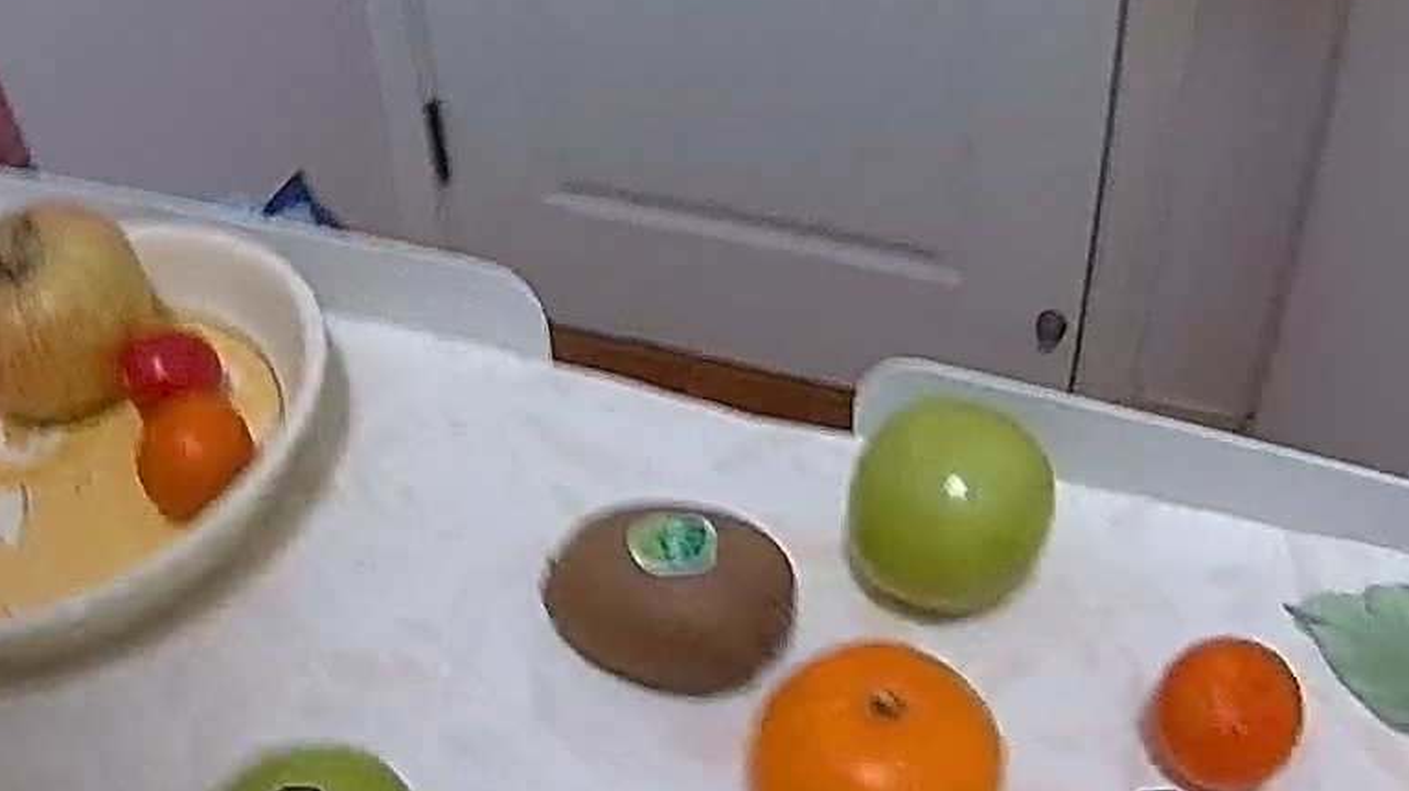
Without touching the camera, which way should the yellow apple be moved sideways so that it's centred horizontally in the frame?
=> right
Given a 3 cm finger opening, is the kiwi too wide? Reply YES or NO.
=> YES
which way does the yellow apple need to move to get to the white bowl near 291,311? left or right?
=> right
